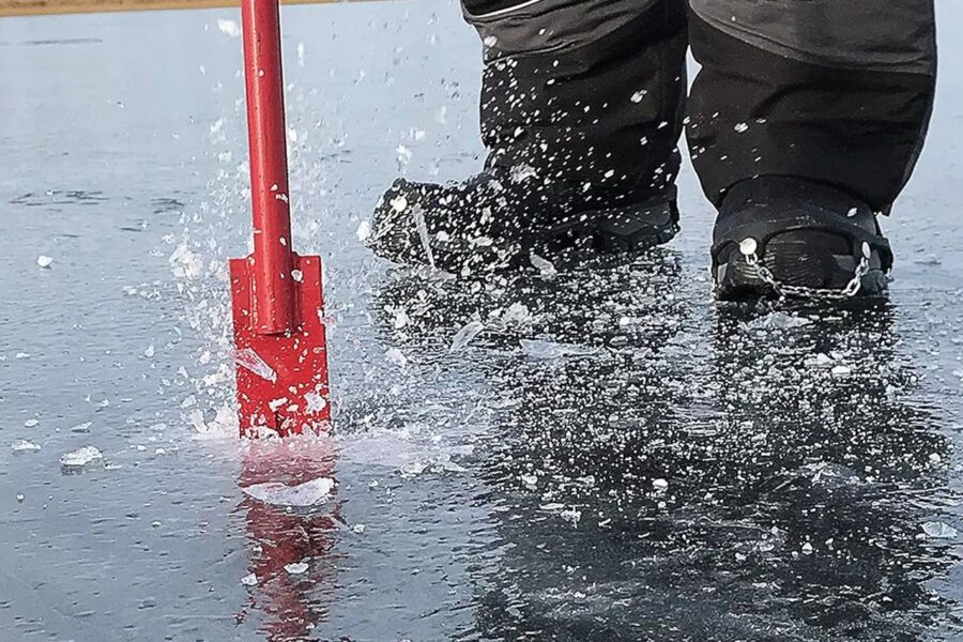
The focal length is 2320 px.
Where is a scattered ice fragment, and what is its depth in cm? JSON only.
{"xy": [292, 492], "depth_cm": 150.6}
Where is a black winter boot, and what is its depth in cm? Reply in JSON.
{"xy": [797, 243], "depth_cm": 193.8}
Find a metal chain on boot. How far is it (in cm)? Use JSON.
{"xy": [804, 290], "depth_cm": 194.3}
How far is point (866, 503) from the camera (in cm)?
147.4
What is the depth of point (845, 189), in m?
2.029
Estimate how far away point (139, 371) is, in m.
1.761
